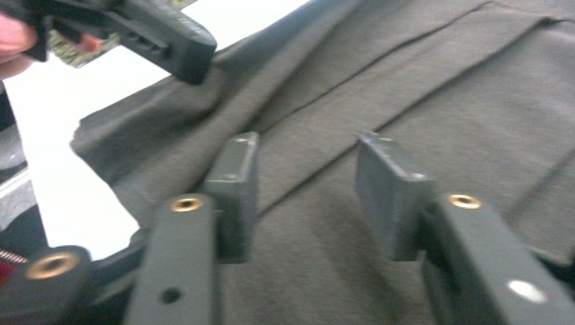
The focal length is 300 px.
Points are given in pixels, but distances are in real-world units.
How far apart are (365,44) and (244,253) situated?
171mm

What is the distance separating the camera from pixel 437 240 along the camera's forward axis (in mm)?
67

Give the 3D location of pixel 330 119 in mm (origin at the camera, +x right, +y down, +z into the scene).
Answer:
(23, -23, 160)

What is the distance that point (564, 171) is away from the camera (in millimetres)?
128

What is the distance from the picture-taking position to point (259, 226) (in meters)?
0.131

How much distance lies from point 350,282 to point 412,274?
2.0 cm

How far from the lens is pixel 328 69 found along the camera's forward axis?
191 mm

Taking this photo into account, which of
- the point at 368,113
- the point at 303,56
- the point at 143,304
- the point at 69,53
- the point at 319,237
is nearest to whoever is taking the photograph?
the point at 143,304

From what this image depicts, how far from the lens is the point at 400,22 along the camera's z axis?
20.6cm

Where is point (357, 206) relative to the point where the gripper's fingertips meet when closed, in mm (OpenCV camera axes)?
(19, 11, 5)

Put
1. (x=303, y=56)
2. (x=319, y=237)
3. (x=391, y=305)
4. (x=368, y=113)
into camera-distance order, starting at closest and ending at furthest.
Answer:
(x=391, y=305) → (x=319, y=237) → (x=368, y=113) → (x=303, y=56)

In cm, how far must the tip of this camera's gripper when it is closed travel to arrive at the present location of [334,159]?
3.3

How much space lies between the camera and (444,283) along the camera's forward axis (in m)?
0.065

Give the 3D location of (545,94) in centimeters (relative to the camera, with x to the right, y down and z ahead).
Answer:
(13.4, -3.5, 15.2)

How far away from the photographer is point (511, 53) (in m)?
0.170

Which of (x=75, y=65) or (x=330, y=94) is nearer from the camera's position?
(x=330, y=94)

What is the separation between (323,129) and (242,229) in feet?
0.303

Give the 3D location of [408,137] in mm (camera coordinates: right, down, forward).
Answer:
(59, -12, 143)

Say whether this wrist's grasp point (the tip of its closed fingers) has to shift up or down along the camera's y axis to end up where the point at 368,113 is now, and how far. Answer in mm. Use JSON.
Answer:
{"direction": "up", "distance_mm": 32}

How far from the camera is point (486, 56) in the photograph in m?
0.165

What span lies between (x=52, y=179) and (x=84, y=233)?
2.36 inches

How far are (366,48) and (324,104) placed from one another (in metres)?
0.058

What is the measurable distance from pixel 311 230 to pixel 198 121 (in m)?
0.102

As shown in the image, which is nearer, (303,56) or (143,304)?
(143,304)

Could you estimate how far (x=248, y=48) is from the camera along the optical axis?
194mm

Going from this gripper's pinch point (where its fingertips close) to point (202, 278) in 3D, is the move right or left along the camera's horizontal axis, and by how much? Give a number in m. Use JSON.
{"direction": "left", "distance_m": 0.023}
